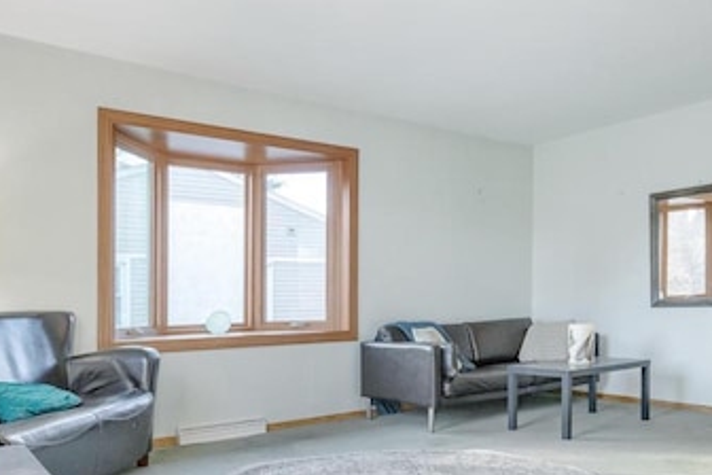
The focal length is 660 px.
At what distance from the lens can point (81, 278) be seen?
13.4ft

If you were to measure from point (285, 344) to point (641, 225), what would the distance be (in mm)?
3308

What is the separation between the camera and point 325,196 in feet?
18.0

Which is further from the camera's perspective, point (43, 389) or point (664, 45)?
point (664, 45)

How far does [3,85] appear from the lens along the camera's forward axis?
3958 millimetres

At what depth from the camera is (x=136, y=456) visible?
348 cm

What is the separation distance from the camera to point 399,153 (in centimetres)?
569

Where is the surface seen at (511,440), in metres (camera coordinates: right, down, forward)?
(1.02, 1.33, 4.15)

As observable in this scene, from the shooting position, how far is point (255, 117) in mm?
4924

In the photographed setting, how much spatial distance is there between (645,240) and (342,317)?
9.08ft

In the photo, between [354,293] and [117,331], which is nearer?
[117,331]

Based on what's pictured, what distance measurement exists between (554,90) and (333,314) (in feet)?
7.90

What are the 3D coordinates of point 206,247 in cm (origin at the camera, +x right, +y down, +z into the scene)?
(-112, 9, 502)

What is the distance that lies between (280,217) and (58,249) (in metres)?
1.78

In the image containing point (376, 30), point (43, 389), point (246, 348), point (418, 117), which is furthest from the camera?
point (418, 117)

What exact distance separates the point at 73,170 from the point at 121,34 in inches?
33.5

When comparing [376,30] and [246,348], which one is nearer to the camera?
[376,30]

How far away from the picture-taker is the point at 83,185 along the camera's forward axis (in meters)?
4.16

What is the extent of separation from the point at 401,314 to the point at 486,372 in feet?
3.23

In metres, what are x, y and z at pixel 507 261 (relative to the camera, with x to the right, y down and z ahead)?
(1.49, 0.25, 6.43)

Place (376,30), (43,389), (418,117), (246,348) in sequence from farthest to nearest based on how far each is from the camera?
(418,117)
(246,348)
(376,30)
(43,389)

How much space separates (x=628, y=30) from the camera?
3900mm

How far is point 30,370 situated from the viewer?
3461 millimetres
